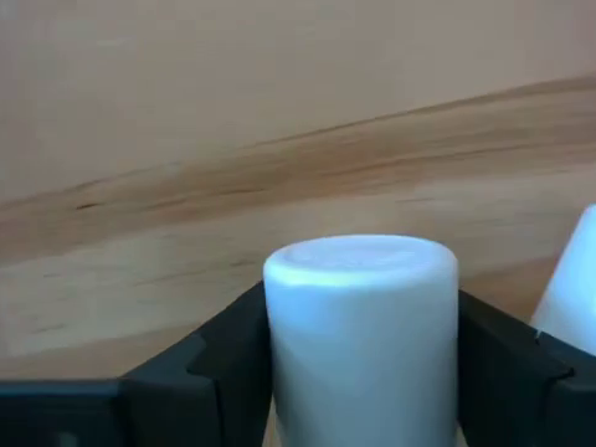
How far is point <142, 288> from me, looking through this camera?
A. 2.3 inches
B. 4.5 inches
B
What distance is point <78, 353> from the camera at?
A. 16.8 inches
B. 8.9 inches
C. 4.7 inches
C
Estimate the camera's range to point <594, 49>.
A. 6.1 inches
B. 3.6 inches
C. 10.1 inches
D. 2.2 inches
B
